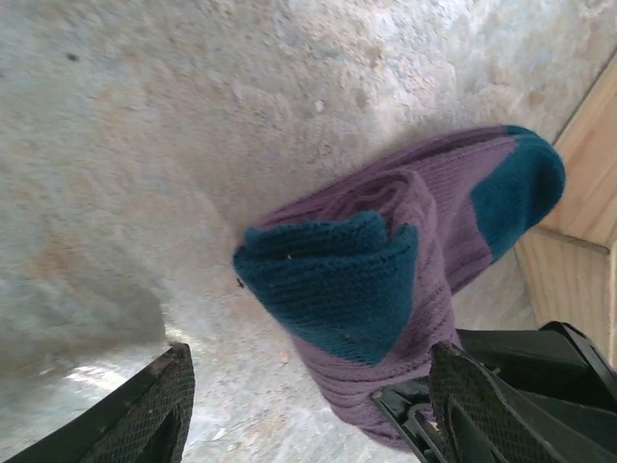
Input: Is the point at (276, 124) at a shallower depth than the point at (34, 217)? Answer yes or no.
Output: No
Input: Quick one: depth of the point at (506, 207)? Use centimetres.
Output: The distance from the camera to the point at (506, 207) is 15.1 centimetres.
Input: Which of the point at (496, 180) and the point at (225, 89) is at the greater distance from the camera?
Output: Of the point at (496, 180) and the point at (225, 89), the one sitting further away is the point at (496, 180).
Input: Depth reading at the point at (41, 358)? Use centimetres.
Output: In this image, the depth of the point at (41, 358) is roughly 8.5 centimetres.
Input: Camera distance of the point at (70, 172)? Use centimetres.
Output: The camera is separated from the point at (70, 172) by 7.7 centimetres.
